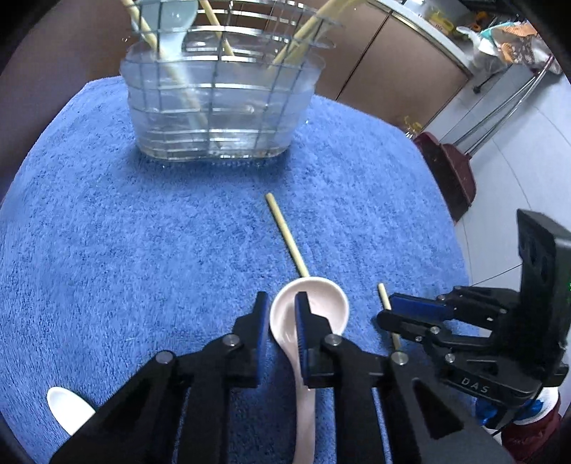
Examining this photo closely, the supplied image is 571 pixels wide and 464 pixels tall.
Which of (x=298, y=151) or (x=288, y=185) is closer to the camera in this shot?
(x=288, y=185)

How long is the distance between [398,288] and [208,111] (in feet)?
0.695

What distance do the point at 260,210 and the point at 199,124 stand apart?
0.080 m

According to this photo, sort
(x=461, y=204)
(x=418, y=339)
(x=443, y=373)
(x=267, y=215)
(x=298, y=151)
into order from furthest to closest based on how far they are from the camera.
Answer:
(x=461, y=204)
(x=298, y=151)
(x=267, y=215)
(x=418, y=339)
(x=443, y=373)

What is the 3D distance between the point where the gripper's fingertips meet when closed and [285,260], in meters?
0.034

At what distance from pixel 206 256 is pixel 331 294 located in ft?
0.286

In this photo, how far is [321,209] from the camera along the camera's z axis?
7.37 inches

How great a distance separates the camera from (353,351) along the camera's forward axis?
0.072m

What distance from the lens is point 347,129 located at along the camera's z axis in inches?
10.46

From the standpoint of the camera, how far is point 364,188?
0.722 feet

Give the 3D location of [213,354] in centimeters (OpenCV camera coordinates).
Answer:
(-2.5, 4.2, 6.9)

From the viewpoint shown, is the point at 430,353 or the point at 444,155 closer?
the point at 430,353

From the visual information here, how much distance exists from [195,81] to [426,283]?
0.267 m

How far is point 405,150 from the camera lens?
0.996 ft

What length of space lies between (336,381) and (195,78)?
0.166 meters

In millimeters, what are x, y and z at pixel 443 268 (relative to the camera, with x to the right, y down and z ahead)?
(197, 35, 215)

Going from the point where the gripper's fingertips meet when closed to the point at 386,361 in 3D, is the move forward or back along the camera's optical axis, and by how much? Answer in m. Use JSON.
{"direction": "back", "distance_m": 0.064}

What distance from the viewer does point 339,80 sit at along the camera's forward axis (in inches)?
30.97

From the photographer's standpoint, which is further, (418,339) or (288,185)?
(288,185)

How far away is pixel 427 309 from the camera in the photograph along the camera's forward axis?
0.142 meters

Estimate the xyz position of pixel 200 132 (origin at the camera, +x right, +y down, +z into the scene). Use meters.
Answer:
(-0.059, -0.078, 0.137)

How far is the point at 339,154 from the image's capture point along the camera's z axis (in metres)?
0.231

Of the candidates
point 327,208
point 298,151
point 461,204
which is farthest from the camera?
point 461,204

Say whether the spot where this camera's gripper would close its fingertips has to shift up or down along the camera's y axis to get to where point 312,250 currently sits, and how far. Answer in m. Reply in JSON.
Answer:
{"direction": "up", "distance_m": 0.027}

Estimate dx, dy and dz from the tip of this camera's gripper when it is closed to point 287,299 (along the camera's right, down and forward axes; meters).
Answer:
(0.003, 0.003, 0.005)

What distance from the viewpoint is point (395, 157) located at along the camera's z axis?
278mm

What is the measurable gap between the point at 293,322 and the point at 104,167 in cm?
20.0
